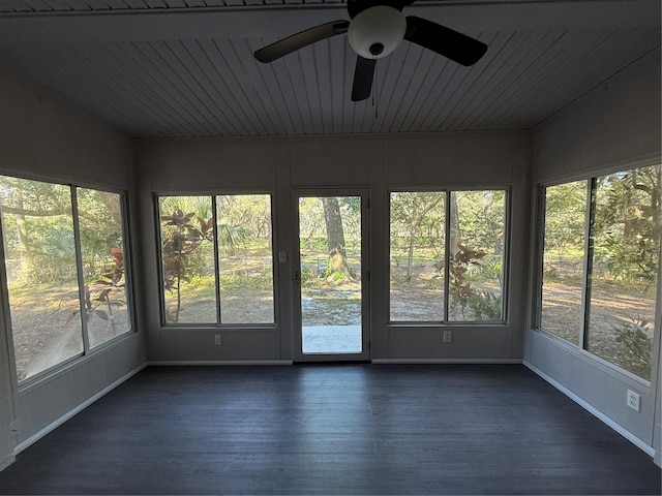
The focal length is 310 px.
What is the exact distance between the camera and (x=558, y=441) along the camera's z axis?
229cm

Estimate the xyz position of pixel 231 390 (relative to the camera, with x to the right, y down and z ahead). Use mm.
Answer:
(-1004, 1431, 3098)

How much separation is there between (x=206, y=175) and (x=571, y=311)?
13.4ft

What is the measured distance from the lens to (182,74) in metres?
2.20

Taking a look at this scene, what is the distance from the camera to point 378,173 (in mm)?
3570

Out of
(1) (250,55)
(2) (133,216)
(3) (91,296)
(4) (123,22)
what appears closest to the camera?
(4) (123,22)

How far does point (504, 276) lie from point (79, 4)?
13.8 ft

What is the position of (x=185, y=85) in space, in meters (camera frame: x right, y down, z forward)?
(-1.11, -1.24, 2.35)

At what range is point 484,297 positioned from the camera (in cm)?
366

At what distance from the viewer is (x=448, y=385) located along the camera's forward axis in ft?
10.2

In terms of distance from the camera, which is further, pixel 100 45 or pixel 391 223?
pixel 391 223

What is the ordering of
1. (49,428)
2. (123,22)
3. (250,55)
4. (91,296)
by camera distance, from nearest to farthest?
(123,22), (250,55), (49,428), (91,296)

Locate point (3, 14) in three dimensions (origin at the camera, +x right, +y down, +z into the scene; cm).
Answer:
(-167, -119, 157)

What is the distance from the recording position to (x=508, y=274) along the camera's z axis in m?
3.60

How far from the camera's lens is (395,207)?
3.62 meters

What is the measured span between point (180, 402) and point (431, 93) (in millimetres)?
3542

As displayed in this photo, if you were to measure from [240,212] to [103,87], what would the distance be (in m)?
1.66

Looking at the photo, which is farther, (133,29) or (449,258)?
(449,258)

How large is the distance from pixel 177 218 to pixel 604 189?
428 cm

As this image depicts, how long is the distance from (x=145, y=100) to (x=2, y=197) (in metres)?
1.25

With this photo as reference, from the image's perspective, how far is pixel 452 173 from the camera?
3.54 metres

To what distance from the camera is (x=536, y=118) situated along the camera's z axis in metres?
3.13
